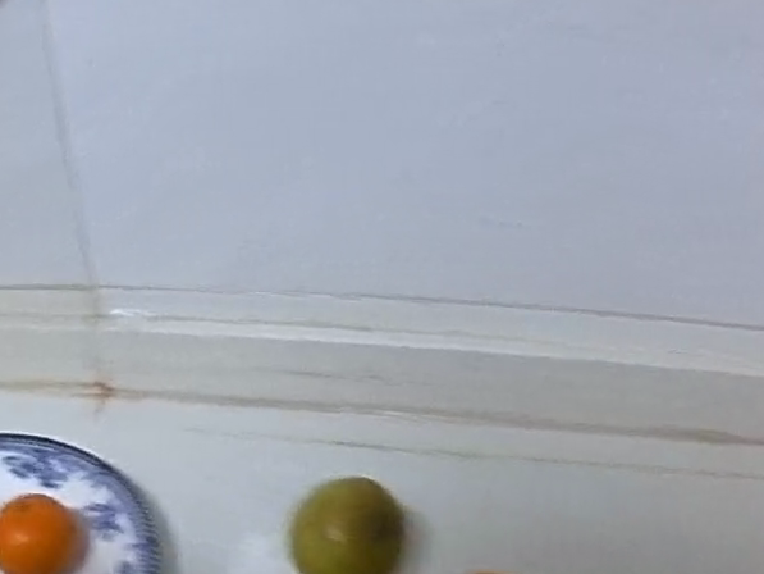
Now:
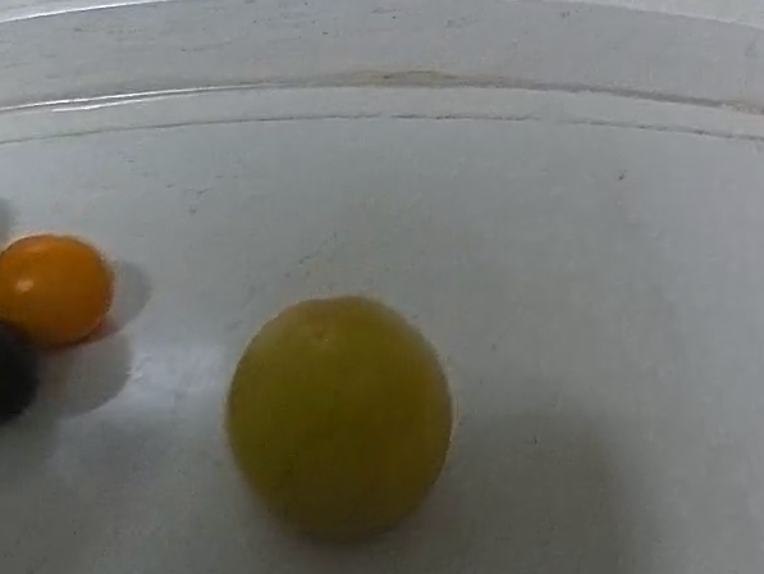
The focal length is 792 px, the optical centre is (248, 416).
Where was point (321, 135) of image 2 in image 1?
[646, 485]
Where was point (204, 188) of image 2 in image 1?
[569, 526]
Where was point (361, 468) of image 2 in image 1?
out of view
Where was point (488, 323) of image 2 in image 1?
out of view
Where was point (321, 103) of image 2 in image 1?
[643, 453]
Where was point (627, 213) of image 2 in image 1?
out of view
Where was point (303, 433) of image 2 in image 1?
out of view
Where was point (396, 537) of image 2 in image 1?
out of view
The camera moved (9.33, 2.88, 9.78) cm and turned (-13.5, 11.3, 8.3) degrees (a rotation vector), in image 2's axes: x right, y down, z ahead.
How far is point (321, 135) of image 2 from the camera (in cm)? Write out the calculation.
Same point in image 1: (646, 485)
Lens distortion: too large to triangulate
Estimated depth: about 28.5 cm
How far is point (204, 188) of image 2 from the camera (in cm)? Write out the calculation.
Same point in image 1: (569, 526)
Lens distortion: too large to triangulate
Estimated depth: about 26.6 cm
